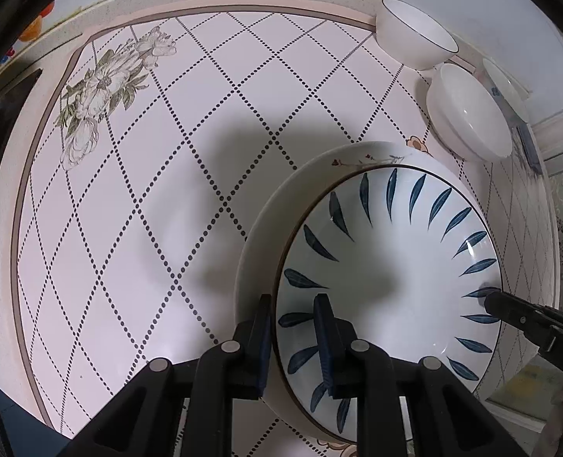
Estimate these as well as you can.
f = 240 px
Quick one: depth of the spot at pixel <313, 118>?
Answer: 20 cm
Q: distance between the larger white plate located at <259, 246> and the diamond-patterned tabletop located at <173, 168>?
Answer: 11 cm
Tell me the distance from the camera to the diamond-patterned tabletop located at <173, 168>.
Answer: 17 cm
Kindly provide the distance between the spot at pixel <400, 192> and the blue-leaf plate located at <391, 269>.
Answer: 5 cm
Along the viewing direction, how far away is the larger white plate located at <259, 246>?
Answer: 12 cm
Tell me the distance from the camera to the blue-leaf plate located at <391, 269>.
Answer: 15 cm
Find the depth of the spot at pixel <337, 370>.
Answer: 7 cm
